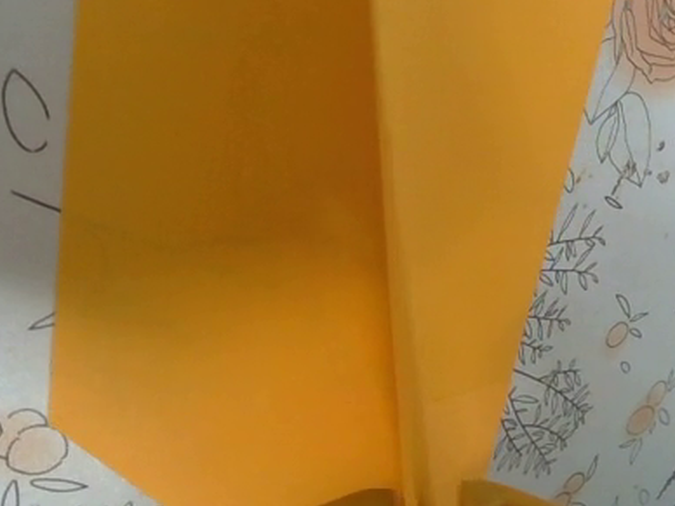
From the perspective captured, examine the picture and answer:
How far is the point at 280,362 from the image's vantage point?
0.405 feet

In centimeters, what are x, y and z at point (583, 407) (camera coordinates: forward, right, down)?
(18.7, 7.0, 4.4)

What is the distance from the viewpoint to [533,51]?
4.93 inches

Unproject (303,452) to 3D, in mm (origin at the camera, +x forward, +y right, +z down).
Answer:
(134, -6, 39)

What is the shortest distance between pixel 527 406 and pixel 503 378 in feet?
0.072

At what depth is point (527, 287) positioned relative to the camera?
15.2 centimetres

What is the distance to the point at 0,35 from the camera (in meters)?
0.091

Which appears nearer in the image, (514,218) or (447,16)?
(447,16)

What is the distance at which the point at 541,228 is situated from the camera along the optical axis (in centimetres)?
14.6

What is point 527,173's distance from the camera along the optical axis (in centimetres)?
13.7

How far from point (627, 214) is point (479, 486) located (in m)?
0.102

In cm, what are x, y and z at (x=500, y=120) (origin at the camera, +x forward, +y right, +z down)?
(12.7, 3.1, -2.5)

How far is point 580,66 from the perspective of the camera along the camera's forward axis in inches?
5.29

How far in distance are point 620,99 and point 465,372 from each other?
0.070 meters

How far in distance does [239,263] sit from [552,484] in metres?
0.132

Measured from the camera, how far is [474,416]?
0.156m

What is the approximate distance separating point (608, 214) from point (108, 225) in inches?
4.46

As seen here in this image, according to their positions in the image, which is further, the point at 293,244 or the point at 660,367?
the point at 660,367

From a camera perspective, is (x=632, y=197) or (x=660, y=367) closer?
(x=632, y=197)

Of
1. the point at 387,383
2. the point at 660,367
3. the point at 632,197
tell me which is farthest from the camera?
the point at 660,367

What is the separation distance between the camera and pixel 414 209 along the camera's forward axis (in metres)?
0.123

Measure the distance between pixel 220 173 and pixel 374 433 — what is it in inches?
2.49

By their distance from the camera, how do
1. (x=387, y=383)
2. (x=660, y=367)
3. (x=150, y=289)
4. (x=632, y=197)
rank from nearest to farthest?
(x=150, y=289)
(x=387, y=383)
(x=632, y=197)
(x=660, y=367)
